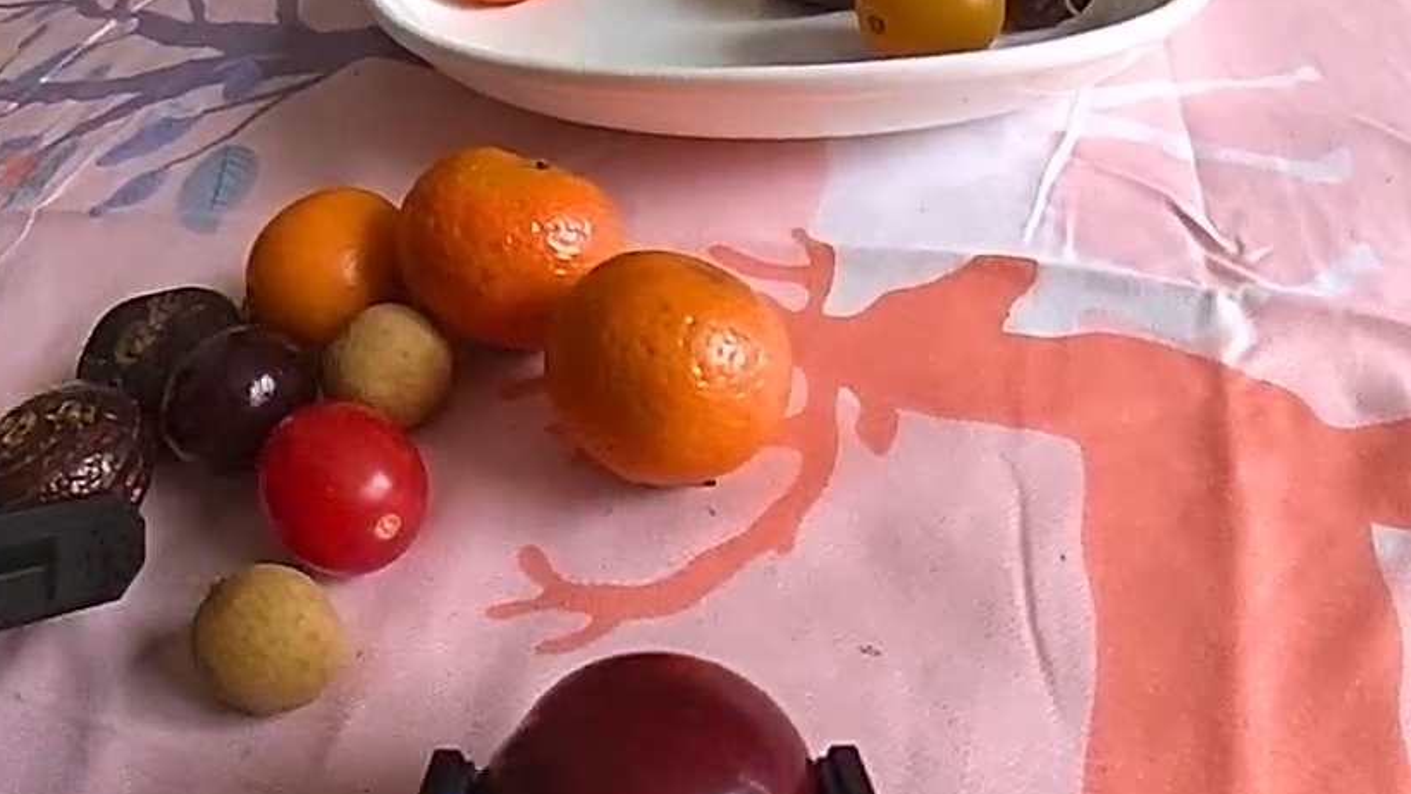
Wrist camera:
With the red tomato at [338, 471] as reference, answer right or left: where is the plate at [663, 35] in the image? right
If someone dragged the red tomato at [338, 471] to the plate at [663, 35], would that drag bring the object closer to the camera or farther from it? farther
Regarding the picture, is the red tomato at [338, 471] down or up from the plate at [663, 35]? down
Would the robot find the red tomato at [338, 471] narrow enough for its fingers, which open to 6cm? Yep
